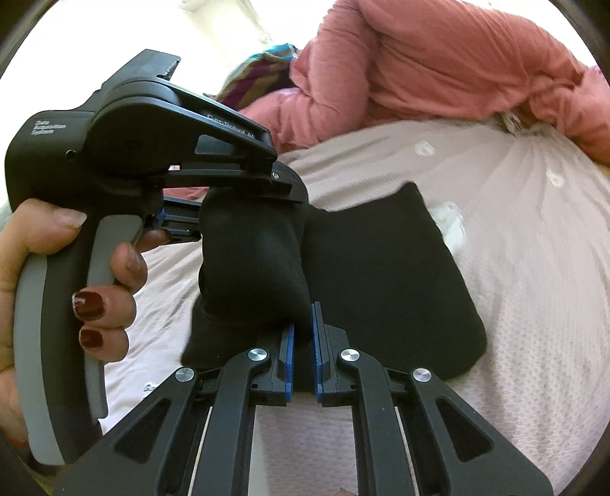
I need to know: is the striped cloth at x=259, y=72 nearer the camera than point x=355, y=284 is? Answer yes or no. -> No.
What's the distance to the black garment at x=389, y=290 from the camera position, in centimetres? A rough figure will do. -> It's about 16 cm away.
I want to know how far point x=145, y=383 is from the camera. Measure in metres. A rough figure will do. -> 0.19 m, roughly.
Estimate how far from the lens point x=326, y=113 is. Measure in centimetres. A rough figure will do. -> 41 cm or so.
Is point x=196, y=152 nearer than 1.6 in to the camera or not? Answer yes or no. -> No.
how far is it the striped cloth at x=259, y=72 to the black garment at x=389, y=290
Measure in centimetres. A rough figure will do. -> 63 cm
